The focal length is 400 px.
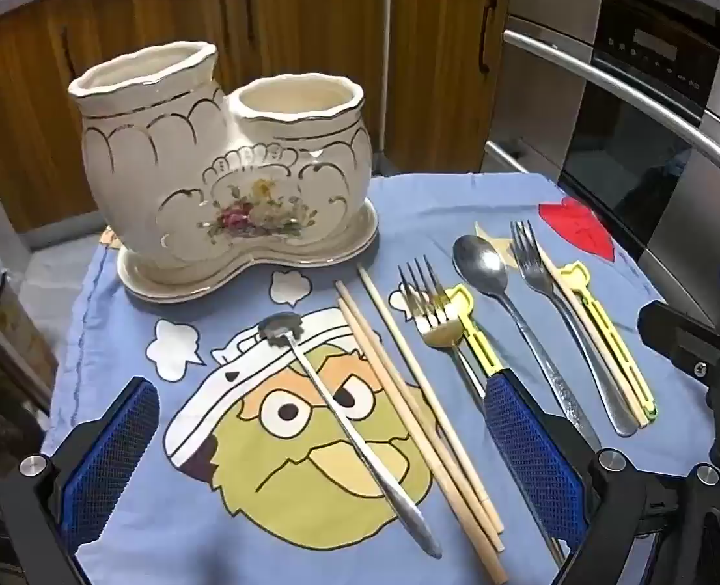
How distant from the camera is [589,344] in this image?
0.240 metres

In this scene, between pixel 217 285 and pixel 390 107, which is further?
pixel 390 107

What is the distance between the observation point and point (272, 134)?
0.642ft

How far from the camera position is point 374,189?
1.129 feet

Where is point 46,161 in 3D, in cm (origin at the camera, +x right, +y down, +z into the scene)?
(-86.1, -35.4, 81.3)

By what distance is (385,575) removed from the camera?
0.149 metres

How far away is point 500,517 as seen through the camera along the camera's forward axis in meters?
0.168

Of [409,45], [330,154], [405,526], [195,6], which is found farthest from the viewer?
[409,45]

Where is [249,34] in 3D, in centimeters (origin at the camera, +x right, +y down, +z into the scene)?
(-26.5, -64.3, 82.4)

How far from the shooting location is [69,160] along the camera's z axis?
0.849m

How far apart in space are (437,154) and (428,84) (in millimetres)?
175

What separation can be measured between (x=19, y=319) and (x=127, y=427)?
793 mm

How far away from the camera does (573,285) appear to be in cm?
27.7

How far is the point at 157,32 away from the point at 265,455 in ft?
3.244

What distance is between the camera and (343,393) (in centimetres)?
21.6

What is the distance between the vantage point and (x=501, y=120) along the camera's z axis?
2.197ft

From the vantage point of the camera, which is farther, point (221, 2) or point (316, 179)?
point (221, 2)

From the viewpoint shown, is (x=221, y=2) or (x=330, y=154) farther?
(x=221, y=2)

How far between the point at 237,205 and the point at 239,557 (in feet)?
0.605

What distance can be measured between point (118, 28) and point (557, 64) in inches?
37.11

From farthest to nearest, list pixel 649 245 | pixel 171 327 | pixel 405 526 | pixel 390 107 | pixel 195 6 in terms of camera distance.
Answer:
pixel 390 107 > pixel 195 6 > pixel 649 245 > pixel 171 327 > pixel 405 526

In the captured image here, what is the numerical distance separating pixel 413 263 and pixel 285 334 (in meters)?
0.107

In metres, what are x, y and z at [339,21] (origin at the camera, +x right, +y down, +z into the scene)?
(-0.039, -0.710, 0.878)
